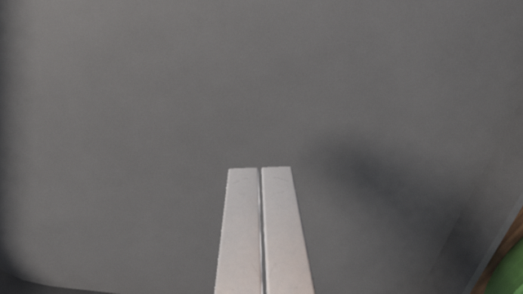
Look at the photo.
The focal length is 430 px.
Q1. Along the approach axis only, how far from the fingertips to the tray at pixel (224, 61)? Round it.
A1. 5cm.

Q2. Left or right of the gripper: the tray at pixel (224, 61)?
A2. Left.

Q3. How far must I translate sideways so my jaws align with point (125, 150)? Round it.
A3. Left: 6cm.

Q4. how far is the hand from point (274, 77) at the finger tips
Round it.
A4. 5cm.

